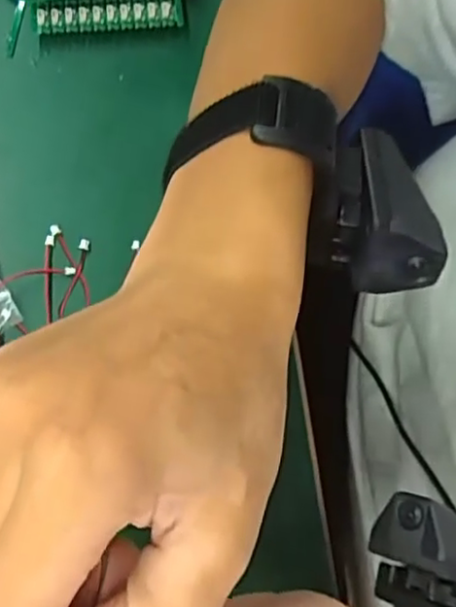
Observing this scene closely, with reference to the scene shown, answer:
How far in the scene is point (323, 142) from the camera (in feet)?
0.716

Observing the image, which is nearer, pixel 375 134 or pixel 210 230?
pixel 210 230

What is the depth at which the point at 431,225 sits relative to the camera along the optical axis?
9.01 inches

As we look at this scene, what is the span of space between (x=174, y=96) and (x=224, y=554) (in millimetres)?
259

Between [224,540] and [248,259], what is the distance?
76mm

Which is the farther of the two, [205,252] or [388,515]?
[388,515]

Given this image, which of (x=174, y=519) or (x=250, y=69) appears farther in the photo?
(x=250, y=69)

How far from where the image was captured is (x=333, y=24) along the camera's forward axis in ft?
1.082

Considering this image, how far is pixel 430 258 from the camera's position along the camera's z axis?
0.233 m

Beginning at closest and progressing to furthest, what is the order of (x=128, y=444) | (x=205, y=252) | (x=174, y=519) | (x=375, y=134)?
(x=128, y=444) → (x=174, y=519) → (x=205, y=252) → (x=375, y=134)

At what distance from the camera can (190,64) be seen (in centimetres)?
34.9

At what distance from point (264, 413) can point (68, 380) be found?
0.053 meters

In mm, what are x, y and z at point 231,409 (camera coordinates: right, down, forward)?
(0, 25, 162)

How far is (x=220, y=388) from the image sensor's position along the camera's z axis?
0.528 ft

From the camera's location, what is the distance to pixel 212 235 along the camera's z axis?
198mm

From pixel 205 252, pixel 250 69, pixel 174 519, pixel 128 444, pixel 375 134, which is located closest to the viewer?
pixel 128 444

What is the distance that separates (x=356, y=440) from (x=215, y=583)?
0.948 ft

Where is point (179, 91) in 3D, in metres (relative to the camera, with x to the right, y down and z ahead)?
(-0.028, -0.120, 0.349)

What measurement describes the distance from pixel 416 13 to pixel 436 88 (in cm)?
7.5

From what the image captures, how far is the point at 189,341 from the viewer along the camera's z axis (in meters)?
0.166

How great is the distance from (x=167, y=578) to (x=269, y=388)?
2.07 inches

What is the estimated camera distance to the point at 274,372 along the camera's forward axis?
0.180 m

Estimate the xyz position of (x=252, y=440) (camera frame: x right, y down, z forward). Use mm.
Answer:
(5, 33, 166)
